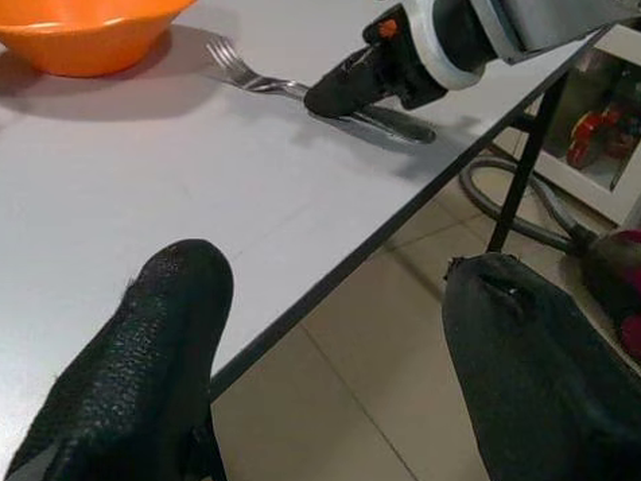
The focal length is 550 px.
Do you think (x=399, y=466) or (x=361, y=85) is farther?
(x=399, y=466)

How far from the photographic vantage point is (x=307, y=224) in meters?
0.291

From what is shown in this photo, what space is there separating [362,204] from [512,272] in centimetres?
22.3

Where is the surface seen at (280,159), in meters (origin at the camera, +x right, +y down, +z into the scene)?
(-0.025, -0.049, 0.332)

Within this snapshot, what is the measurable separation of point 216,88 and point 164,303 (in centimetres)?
34.7

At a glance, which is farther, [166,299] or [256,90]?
[256,90]

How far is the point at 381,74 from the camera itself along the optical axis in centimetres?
32.6

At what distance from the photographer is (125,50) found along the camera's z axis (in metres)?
0.373

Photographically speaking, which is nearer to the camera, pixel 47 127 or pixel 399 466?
pixel 47 127

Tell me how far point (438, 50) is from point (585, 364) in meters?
0.257

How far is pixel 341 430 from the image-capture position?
89.4 centimetres

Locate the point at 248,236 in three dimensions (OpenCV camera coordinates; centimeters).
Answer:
(-3.7, -0.2, 27.9)

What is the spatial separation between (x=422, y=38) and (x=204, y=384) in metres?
0.260

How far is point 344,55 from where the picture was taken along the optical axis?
45.0 cm

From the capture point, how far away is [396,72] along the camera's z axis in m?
0.322

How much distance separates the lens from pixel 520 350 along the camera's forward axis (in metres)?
0.075

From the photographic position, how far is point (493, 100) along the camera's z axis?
0.418 m

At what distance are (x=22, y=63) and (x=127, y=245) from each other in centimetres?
23.0

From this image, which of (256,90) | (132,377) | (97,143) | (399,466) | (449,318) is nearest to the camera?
(132,377)

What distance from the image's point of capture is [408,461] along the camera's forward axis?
34.42 inches

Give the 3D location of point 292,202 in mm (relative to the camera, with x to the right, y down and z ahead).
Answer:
(-16, -21, 303)

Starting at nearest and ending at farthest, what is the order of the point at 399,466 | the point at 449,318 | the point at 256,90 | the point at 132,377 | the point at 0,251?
the point at 132,377 → the point at 449,318 → the point at 0,251 → the point at 256,90 → the point at 399,466

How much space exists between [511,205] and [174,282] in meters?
1.113
